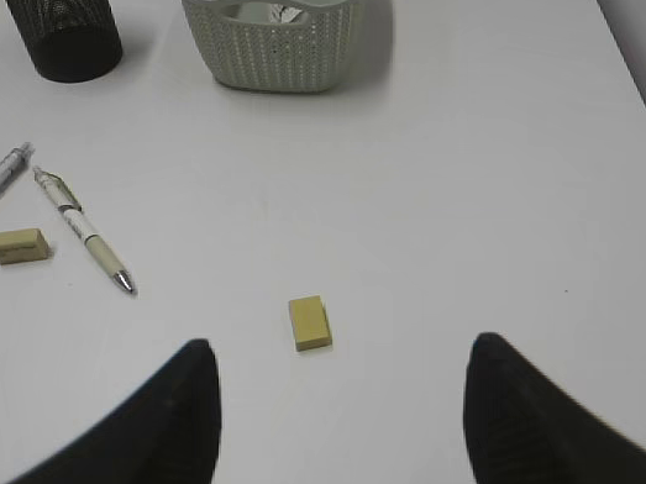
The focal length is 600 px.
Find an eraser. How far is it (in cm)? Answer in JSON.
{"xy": [306, 311], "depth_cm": 38.2}
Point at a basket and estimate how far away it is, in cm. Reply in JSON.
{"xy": [252, 52], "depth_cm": 49.0}
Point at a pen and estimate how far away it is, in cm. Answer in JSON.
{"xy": [59, 194], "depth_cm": 44.3}
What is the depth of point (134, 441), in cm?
8.2
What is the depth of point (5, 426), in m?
0.345
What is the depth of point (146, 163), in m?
0.475
